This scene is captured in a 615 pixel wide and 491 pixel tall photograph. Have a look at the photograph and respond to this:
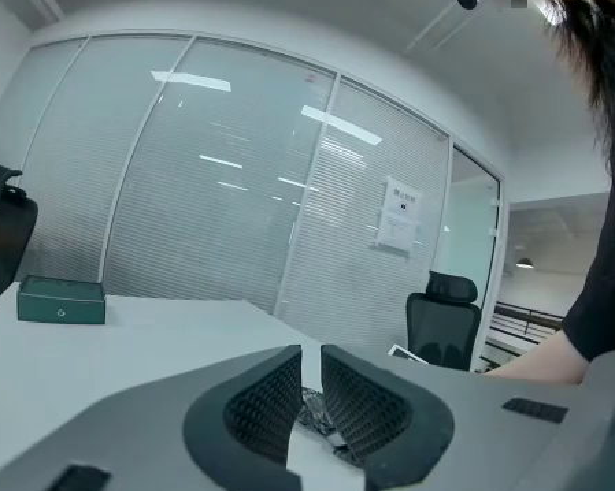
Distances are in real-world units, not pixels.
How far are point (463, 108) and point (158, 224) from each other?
262.3cm

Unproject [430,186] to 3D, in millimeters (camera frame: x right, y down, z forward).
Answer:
(910, -438, 1365)

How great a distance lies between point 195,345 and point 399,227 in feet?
4.198

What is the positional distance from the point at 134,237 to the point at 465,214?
7.758 feet

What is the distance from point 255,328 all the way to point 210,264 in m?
0.499

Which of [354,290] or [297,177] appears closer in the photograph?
[297,177]

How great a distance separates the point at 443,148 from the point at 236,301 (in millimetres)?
1838

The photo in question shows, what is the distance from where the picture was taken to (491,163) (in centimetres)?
156.3

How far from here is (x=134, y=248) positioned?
36.20 inches

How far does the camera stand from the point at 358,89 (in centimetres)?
121.2

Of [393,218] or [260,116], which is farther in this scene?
[393,218]

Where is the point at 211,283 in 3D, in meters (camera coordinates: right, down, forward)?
(-0.511, 0.204, 1.036)

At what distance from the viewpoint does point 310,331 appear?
3.846 feet

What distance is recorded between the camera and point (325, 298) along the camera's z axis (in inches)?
46.89

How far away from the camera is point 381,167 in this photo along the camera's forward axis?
4.131 feet

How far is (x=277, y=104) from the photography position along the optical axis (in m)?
1.085

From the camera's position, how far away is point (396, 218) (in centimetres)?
129.1

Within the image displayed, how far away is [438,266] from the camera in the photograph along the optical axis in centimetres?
142.1

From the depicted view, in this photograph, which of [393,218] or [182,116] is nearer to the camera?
[182,116]

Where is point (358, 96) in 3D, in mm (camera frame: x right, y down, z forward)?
(343, -1023, 1213)

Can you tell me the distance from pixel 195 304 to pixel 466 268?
200.6 cm
